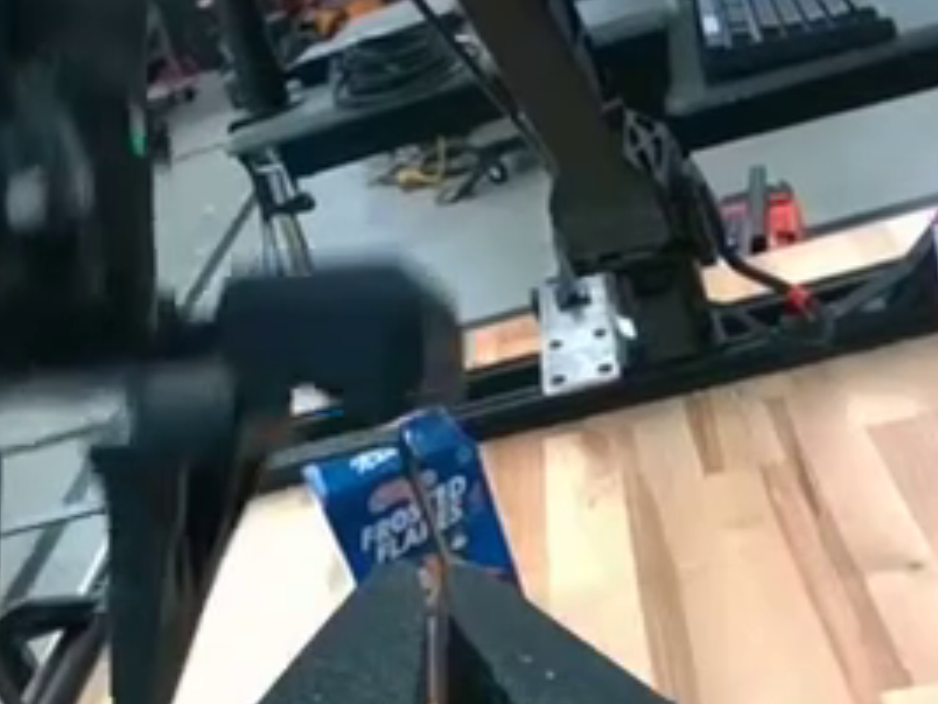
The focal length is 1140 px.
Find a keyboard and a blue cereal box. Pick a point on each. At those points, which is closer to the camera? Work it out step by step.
Keyboard: pixel (785, 15), depth ≈ 105.5 cm
Blue cereal box: pixel (358, 485), depth ≈ 49.7 cm
Comparison: 49.7 < 105.5
Closer: blue cereal box
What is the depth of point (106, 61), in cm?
24.1
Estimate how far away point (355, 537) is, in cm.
50.3
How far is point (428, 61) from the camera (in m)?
1.143
